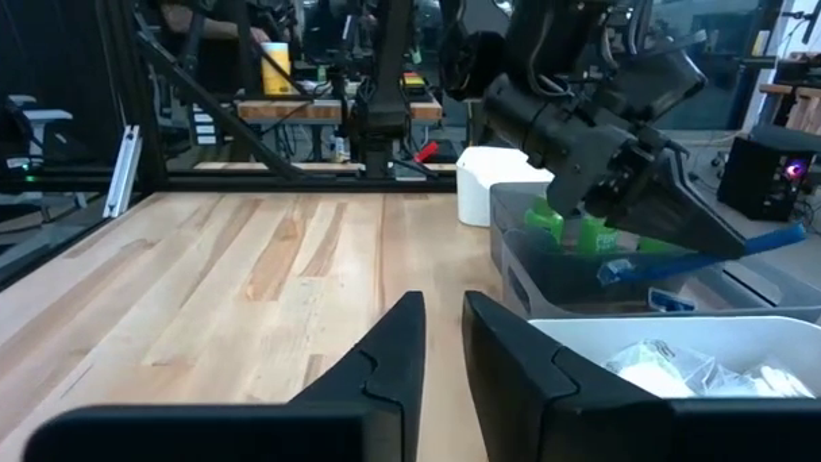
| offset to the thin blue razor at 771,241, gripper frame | 8.0 inches right, 1.4 inches down and 5.7 inches forward |
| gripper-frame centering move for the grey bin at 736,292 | 10.3 inches right and 4.4 inches down |
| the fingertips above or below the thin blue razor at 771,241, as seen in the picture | below |
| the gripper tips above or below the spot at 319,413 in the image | above |
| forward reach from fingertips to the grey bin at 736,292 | 9.1 inches |
